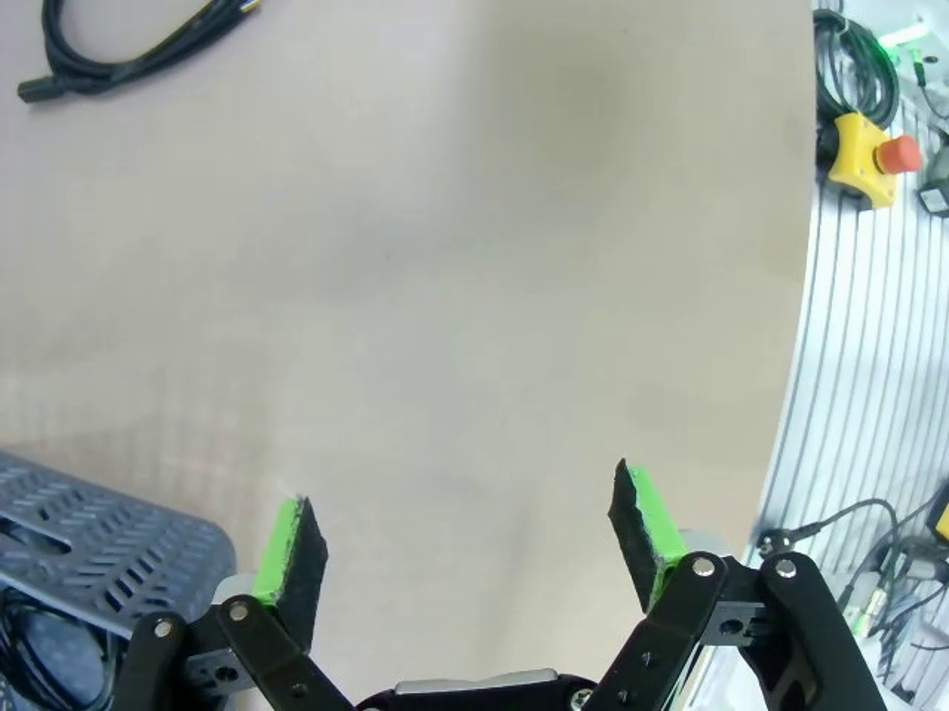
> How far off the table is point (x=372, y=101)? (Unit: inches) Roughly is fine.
0 in
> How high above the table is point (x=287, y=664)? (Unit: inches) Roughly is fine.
8 in
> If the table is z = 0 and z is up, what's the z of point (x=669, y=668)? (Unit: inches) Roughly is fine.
8 in
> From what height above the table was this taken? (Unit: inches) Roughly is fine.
11 in
